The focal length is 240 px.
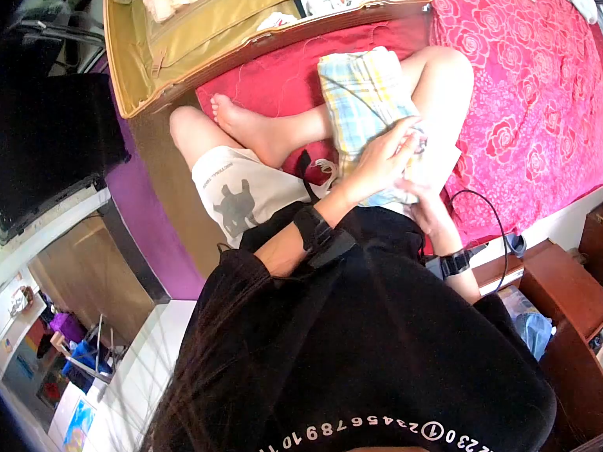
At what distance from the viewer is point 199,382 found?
206 millimetres

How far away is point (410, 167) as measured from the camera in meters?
0.343

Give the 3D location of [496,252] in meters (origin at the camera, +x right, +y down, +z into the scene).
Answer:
(1.064, 0.163, 0.994)

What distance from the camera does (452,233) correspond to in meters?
0.334

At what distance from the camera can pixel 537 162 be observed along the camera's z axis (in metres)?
0.357

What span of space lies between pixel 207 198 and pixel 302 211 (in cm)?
20.3

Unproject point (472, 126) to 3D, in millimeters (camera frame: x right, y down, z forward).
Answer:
(365, -212, 387)

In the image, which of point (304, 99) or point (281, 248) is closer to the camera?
point (281, 248)

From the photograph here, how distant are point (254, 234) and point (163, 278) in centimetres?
115.2

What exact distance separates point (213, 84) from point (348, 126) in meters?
0.348

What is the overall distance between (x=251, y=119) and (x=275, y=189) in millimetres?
155

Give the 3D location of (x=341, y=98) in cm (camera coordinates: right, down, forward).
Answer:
(6.0, -19.8, 33.3)

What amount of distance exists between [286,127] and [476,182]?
0.442 metres

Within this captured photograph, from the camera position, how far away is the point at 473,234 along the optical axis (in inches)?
20.63

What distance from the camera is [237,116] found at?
1.478ft

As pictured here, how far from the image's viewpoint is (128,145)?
92.1cm

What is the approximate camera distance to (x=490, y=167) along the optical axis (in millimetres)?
404

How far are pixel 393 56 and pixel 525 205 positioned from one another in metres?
0.483

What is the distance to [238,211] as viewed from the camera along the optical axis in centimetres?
46.0

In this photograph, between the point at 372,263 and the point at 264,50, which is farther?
the point at 264,50
